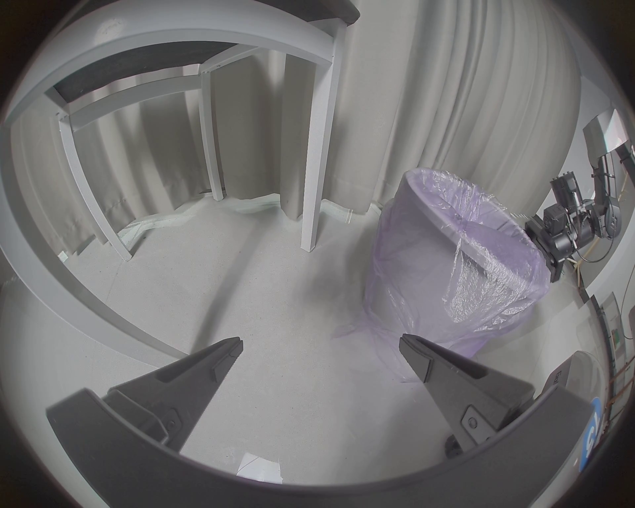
The depth offset of the surface at (258, 136) relative to the surface at (290, 132) is 6.2 cm.
In camera coordinates, the surface at (349, 289) has a depth of 34.3 cm.
The surface at (175, 310) lies at roughly 26.1 cm from the camera.
The distance from the surface at (175, 310) to the surface at (258, 136) is 44.6 cm.
The distance separating the surface at (222, 316) and the surface at (339, 164) is roughly 45.7 cm.
